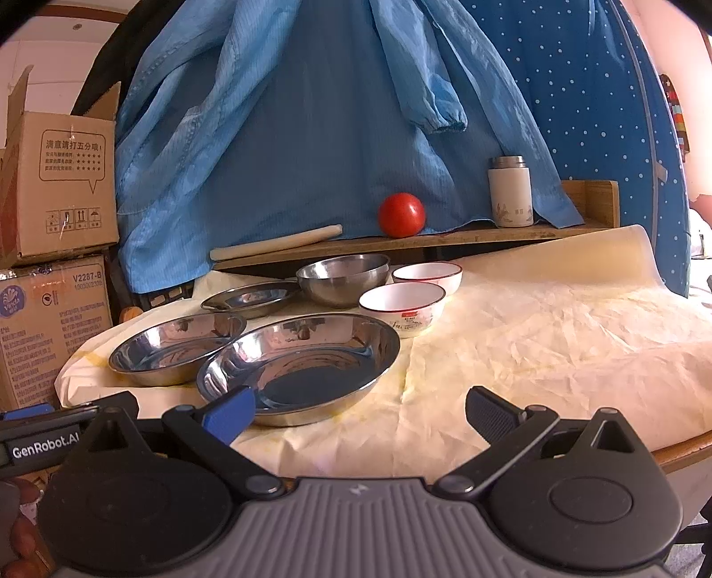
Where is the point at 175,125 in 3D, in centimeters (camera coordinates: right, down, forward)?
(-28.3, -28.0, 39.1)

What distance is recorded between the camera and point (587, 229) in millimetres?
389

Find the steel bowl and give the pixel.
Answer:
(342, 277)

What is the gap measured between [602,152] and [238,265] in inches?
26.92

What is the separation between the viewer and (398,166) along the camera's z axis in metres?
0.48

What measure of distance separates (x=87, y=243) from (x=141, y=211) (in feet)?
0.32

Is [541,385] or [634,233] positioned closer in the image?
[541,385]

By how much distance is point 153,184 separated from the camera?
36.6cm

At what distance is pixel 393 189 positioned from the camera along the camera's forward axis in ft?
1.64

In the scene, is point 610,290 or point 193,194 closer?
point 610,290

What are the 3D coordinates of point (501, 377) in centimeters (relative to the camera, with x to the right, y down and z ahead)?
(10.6, 5.3, 22.6)

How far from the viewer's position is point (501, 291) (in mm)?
389

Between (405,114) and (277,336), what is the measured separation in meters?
0.34

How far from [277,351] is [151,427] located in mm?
215

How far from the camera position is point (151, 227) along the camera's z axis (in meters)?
0.42

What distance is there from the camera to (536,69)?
38.7cm

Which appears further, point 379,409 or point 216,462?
point 379,409

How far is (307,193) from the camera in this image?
21.31 inches
